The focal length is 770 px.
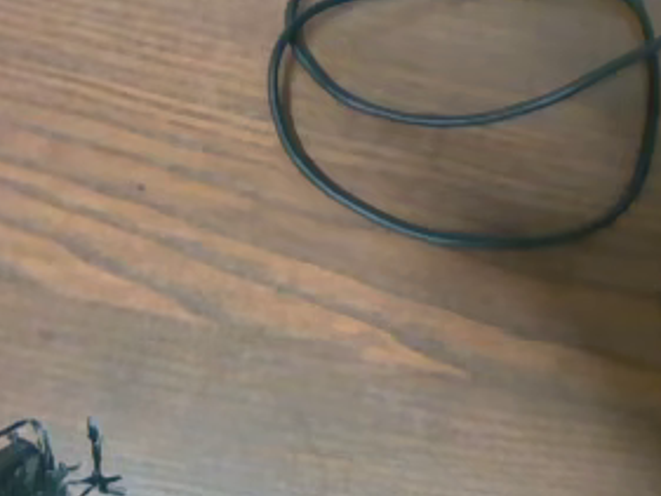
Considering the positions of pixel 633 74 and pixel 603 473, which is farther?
pixel 633 74

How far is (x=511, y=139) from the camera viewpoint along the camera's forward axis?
1.073 ft

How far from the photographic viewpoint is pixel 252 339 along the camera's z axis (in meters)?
0.305

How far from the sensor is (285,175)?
1.062 feet

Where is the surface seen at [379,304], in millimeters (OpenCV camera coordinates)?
(21, 23, 308)

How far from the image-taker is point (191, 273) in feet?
1.026

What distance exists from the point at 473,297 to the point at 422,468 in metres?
0.070

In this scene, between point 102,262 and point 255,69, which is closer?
point 102,262

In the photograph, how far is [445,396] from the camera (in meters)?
0.297

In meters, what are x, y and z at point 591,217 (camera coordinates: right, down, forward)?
(0.112, -0.013, 0.316)

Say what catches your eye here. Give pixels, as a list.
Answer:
- black looped cable (466, 121)

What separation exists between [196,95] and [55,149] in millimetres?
61

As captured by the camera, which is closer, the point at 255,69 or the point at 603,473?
the point at 603,473

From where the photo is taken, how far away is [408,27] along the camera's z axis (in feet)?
1.125

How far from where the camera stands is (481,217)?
31.7cm

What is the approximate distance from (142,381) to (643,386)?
197mm

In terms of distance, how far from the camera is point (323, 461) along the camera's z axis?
0.956 ft

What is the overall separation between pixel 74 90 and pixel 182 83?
1.76 inches
